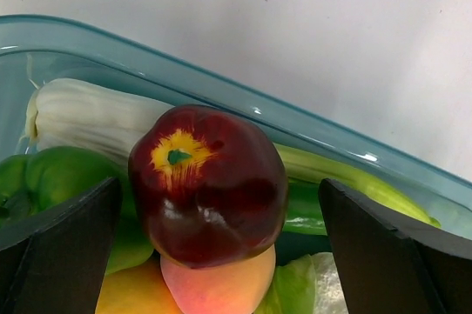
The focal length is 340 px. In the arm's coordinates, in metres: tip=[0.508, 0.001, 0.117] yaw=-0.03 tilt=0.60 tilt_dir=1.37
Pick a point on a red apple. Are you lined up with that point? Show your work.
Red apple: pixel (208, 184)
Spot straight below the gripper: (222, 187)
Offset right in the picture ≈ -0.007 m
Offset up in the picture ≈ 0.008 m
Picture right, in the arm's axes = (cos(yaw), sin(yaw)) = (cos(-0.03), sin(-0.03)) = (1.000, -0.030)
Picture up, in the arm's axes = (-sin(yaw), cos(yaw)) = (0.030, 1.000)
Move = offset right × picture right + offset up × picture up = -0.007 × (1.000, -0.030) + 0.008 × (0.030, 1.000) = (-0.007, 0.008) m
Goal = tip + move = (0.508, 0.001) + (-0.007, 0.008) = (0.501, 0.009) m
Length of the move = √((-0.007)² + 0.008²) = 0.011 m
Lined up (within 0.02 m)? 0.011 < 0.02, so yes
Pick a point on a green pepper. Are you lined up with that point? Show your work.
Green pepper: pixel (43, 184)
Spot straight below the gripper: (222, 187)
Offset right in the picture ≈ -0.080 m
Offset up in the picture ≈ -0.002 m
Picture right, in the arm's axes = (cos(yaw), sin(yaw)) = (cos(-0.03), sin(-0.03)) = (1.000, -0.030)
Picture up, in the arm's axes = (-sin(yaw), cos(yaw)) = (0.030, 1.000)
Move = offset right × picture right + offset up × picture up = -0.080 × (1.000, -0.030) + (-0.002) × (0.030, 1.000) = (-0.080, 0.000) m
Goal = tip + move = (0.508, 0.001) + (-0.080, 0.000) = (0.428, 0.001) m
Length of the move = √((-0.080)² + 0.000²) = 0.080 m
Lined up (within 0.02 m)? 0.080 ≥ 0.02, so no
